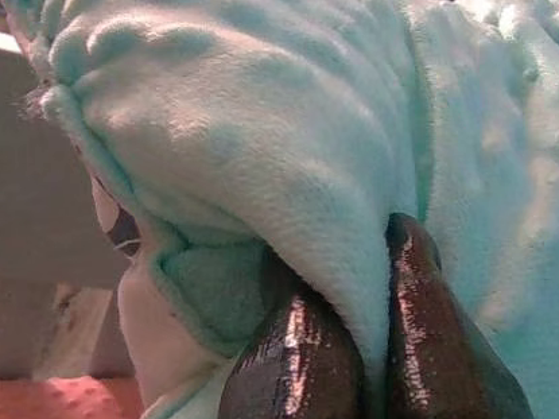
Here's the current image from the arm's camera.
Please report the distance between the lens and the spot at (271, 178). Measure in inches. 2.9
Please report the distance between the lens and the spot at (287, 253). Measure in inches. 2.8
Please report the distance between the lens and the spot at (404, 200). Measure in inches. 3.9
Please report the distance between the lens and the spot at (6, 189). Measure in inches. 15.2
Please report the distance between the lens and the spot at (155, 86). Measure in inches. 3.6
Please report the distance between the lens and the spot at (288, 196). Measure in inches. 2.9
